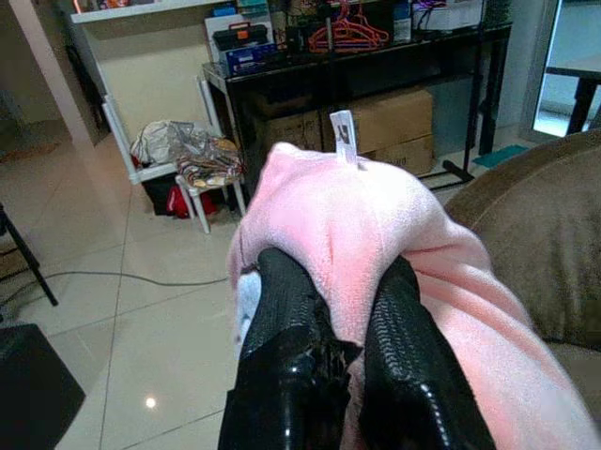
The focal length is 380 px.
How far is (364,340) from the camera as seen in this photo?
65 millimetres

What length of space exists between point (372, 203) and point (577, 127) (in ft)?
3.65

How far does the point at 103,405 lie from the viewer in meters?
1.14

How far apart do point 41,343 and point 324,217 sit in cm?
124.6

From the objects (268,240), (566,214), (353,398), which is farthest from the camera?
(566,214)

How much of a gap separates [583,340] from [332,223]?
0.77 meters

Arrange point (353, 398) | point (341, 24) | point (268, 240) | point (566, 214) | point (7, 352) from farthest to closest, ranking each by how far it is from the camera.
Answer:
point (341, 24) → point (7, 352) → point (566, 214) → point (268, 240) → point (353, 398)

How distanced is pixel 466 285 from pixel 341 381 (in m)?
0.08

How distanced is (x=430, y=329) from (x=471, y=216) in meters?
0.62

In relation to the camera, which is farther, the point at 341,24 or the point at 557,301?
the point at 341,24

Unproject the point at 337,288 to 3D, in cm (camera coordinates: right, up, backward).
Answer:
(0.6, -1.2, -6.7)

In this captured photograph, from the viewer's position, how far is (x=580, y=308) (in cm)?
62.5

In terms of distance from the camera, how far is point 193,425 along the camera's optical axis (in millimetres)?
1045

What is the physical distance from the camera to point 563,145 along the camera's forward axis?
0.63m

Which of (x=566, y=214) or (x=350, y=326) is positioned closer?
(x=350, y=326)

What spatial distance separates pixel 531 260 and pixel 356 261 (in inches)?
25.67

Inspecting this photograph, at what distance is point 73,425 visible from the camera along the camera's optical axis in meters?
1.10

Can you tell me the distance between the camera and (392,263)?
0.270 feet

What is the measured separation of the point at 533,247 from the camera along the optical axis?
607 mm

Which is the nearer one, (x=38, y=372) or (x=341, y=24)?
(x=38, y=372)

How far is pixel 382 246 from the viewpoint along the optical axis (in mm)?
72

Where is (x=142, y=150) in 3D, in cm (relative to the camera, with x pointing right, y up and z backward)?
(-84.1, 37.9, -200.0)

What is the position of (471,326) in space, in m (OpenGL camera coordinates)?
(0.050, -0.031, -0.111)
